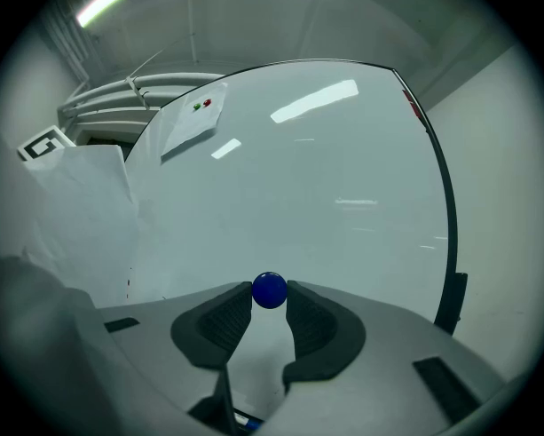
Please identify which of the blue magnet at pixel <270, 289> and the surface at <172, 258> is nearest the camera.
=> The blue magnet at pixel <270, 289>
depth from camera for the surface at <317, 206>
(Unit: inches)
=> Roughly 6.1 in
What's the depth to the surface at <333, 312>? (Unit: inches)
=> Roughly 2.3 in
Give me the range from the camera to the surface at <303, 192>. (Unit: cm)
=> Roughly 16.5 cm
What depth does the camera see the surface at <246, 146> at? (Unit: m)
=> Roughly 0.215 m
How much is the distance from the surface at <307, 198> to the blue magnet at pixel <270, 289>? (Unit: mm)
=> Roughly 112 mm
